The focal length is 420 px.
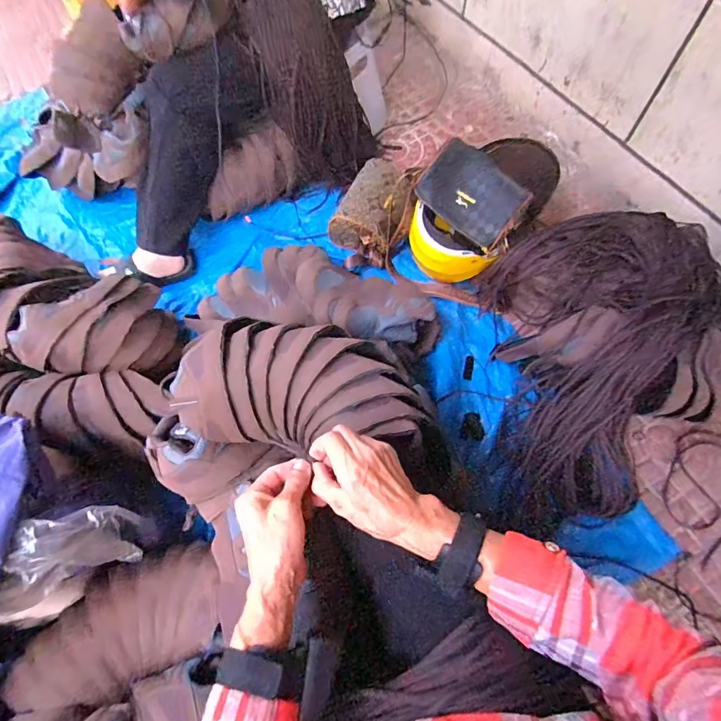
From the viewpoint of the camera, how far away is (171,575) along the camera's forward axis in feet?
2.114

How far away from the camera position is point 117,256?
1140 mm

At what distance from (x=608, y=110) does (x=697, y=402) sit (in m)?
0.754

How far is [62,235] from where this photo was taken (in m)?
1.194

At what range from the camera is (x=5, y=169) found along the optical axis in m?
1.284

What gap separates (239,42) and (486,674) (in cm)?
115.7

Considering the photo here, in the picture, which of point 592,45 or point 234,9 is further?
point 592,45

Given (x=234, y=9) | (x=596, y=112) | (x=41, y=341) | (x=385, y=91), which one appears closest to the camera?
(x=41, y=341)

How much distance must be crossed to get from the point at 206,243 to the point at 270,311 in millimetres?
372

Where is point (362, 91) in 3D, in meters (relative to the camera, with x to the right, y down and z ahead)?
(0.005, -0.777, 1.228)

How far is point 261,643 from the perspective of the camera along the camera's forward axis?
0.317 meters

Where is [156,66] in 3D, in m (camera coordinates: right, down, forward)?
(-0.423, -0.610, 0.882)

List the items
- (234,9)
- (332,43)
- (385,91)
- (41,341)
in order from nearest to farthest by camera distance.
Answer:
(41,341) < (234,9) < (332,43) < (385,91)

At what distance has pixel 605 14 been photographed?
943 millimetres

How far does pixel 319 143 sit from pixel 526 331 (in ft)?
2.311

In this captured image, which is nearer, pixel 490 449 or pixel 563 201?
pixel 490 449

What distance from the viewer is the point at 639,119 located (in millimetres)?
986

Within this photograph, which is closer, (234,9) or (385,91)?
(234,9)

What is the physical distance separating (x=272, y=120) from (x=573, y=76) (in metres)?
0.768

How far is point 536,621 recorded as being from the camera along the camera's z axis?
0.320 metres

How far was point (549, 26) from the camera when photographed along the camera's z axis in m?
1.072

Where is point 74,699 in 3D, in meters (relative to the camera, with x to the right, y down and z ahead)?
(-0.390, 0.463, 0.581)

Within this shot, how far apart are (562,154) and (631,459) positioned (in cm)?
86.9
